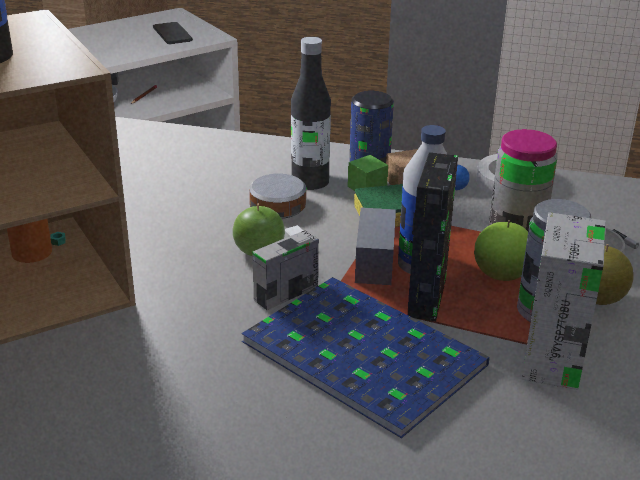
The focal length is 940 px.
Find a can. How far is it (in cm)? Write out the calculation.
Position in the image: (279, 194)
Endpoints: (249, 196), (305, 196)
Size in the image = 305 - 249 = 56 px
True size ~ 8.2 cm
Depth = focal length * true size / size in the image = 940 * 8.2 / 56 = 137.6 cm
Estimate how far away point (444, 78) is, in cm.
288.7
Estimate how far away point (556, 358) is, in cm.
105.4
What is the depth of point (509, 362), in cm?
111.3
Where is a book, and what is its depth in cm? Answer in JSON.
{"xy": [366, 354], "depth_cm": 110.2}
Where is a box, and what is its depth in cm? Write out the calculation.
Position in the image: (285, 269)
Endpoints: (253, 283), (318, 256)
Size in the image = sqrt((318 - 253)**2 + (283 - 256)**2) = 70 px
True size ~ 9.1 cm
Depth = focal length * true size / size in the image = 940 * 9.1 / 70 = 122.2 cm
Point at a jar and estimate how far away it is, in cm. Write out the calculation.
Position in the image: (522, 175)
Endpoints: (495, 175), (552, 183)
Size in the image = sqrt((552 - 495)**2 + (183 - 175)**2) = 58 px
True size ~ 7.7 cm
Depth = focal length * true size / size in the image = 940 * 7.7 / 58 = 124.8 cm
